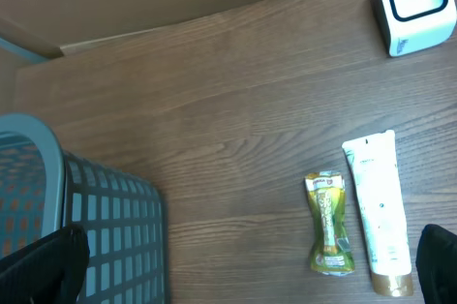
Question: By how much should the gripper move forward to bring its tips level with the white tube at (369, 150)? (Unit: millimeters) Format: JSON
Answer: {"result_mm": 318}

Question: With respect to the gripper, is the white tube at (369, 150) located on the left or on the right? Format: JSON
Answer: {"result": "right"}

